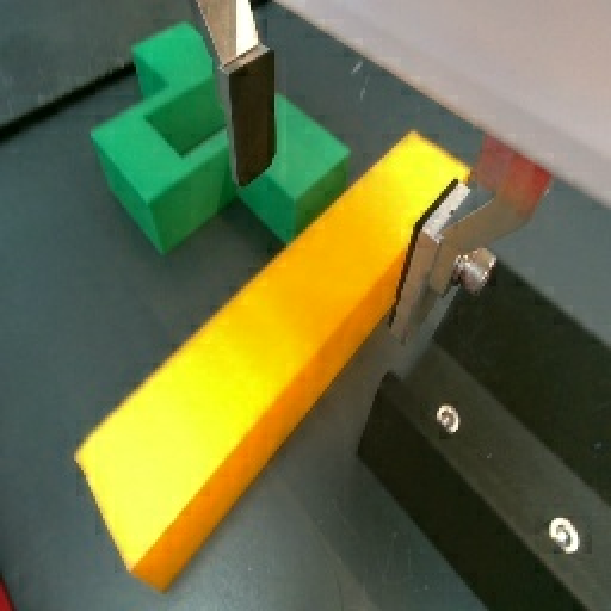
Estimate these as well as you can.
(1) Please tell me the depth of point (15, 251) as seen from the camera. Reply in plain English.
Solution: The distance from the camera to point (15, 251) is 20.9 centimeters.
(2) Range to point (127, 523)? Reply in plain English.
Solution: Point (127, 523) has a depth from the camera of 11.3 centimeters.
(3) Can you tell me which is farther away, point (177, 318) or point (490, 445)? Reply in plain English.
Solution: Comparing point (490, 445) and point (177, 318), the more distant object is point (177, 318).
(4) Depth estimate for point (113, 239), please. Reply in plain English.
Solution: Along the camera's viewing axis, point (113, 239) is 21.5 centimeters out.
